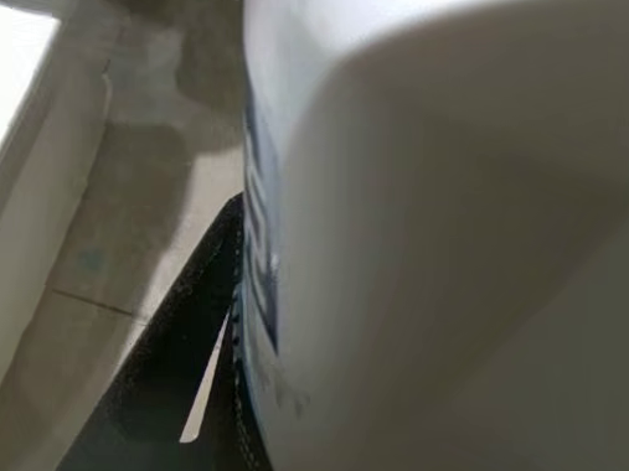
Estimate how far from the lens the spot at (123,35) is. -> around 894 millimeters
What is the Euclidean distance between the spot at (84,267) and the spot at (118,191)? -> around 87 millimeters
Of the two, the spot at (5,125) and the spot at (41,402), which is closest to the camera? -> the spot at (5,125)
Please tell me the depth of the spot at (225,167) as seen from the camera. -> around 855 millimeters
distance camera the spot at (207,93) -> around 886 millimeters
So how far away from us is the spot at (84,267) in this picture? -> around 786 millimeters
